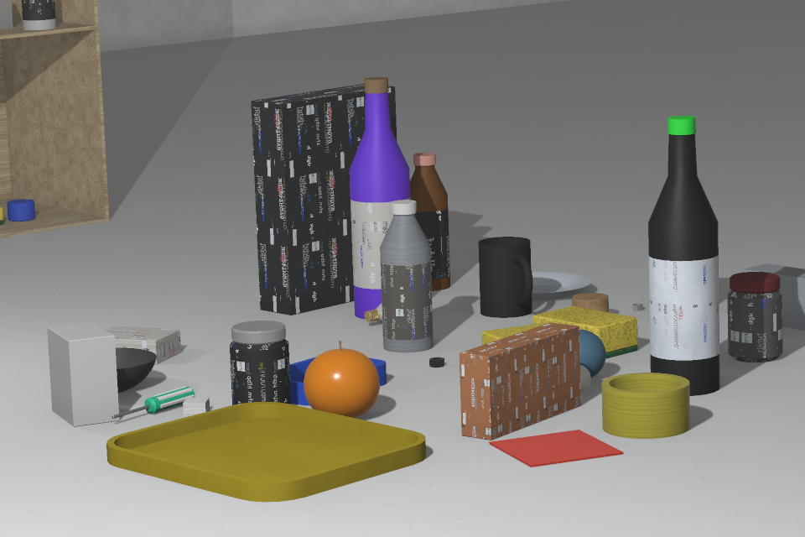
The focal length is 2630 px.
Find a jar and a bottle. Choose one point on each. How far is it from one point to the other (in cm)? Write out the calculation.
Jar: pixel (755, 317), depth ≈ 299.4 cm
Bottle: pixel (432, 216), depth ≈ 345.8 cm
Gap in the image plane ≈ 38.4 cm
Depth gap = 345.8 - 299.4 = 46.4 cm
Straight-line distance = sqrt(gap in the image plane^2 + depth gap^2) = sqrt(38.4^2 + 46.4^2) = 60.2 cm
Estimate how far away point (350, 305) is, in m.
3.40
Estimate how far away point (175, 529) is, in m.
2.43
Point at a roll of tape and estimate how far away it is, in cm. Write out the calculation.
Position in the image: (646, 405)
Opposite edges: (602, 405), (689, 405)
Apparent span = 689 - 602 = 87 px
True span ≈ 9.0 cm
Distance from the camera = focal length * true span / apparent span = 2630 * 9.0 / 87 = 272.1 cm
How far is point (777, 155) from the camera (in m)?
4.53
